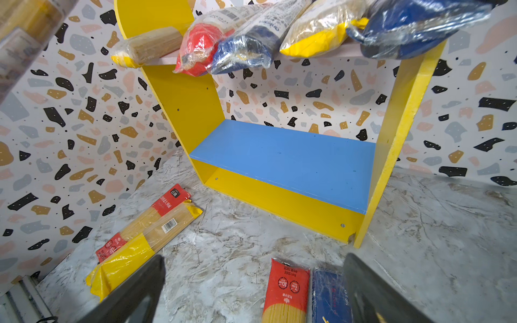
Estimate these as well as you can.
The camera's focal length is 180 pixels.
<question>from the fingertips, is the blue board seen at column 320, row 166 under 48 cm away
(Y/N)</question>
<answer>Y</answer>
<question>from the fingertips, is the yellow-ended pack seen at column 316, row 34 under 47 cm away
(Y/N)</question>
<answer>Y</answer>
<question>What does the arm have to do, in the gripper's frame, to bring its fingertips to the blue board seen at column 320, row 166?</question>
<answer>16.3 cm right; 12.2 cm down; 31.9 cm forward</answer>
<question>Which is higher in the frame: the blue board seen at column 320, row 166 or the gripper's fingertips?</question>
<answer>the blue board seen at column 320, row 166</answer>
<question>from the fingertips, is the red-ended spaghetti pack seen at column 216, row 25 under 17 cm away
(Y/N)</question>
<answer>N</answer>
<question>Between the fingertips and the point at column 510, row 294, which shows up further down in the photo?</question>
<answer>the point at column 510, row 294</answer>
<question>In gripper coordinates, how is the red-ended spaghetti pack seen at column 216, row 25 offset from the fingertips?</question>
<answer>4.7 cm left; 12.9 cm up; 22.8 cm forward</answer>
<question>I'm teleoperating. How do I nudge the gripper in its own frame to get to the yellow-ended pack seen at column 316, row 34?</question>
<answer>6.3 cm right; 11.1 cm up; 14.7 cm forward</answer>
